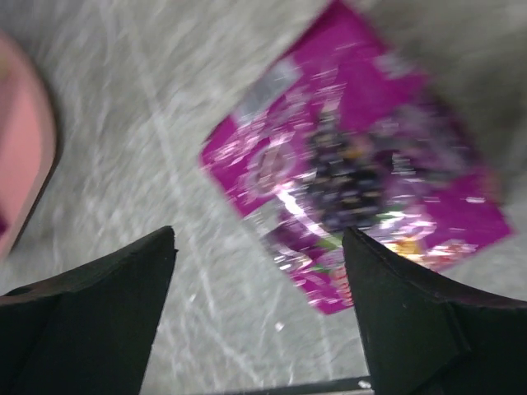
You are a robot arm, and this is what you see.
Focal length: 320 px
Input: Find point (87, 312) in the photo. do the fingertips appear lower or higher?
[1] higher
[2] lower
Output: 1
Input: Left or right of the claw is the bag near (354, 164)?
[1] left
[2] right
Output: 2
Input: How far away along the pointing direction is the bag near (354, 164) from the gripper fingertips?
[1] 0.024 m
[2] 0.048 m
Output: 2
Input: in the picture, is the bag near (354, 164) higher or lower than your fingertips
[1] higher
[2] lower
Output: 1
